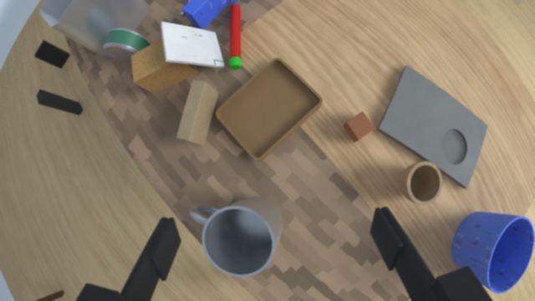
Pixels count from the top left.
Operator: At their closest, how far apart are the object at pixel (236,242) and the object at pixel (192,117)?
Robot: 0.081 metres
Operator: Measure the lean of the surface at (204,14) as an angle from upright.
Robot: 0°
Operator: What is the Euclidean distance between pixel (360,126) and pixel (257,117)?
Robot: 0.142 metres
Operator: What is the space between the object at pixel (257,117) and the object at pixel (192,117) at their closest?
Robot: 0.011 metres
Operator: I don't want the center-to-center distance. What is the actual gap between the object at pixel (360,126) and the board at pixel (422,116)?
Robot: 0.011 metres
